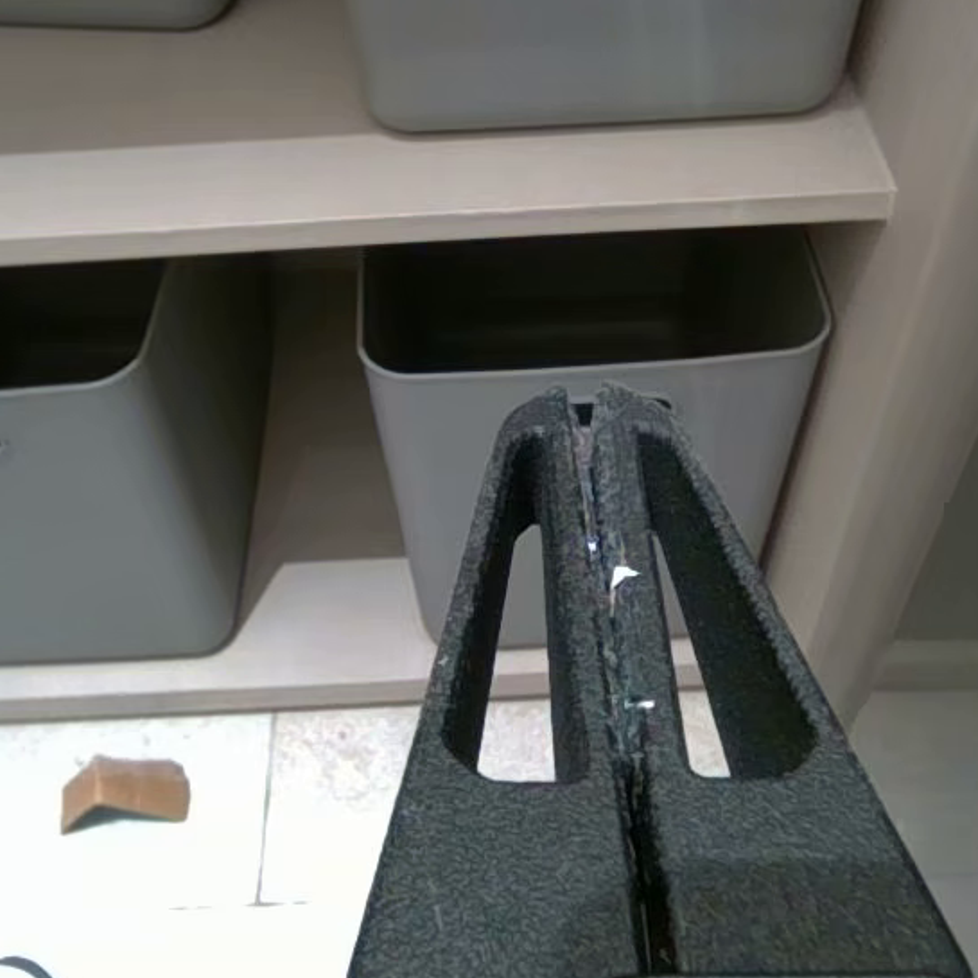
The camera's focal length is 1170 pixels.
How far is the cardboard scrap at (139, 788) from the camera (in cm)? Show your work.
Physical span ≈ 8.7 cm
Opposite edges: (61, 797), (186, 783)
Span in pixels = sqrt((186 - 61)^2 + (797 - 783)^2) = 126 px
Distance = focal length * physical span / span in pixels = 1170 * 8.7 / 126 = 80.8 cm
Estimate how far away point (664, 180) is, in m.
0.53
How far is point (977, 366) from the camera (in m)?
0.52
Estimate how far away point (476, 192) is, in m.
0.53
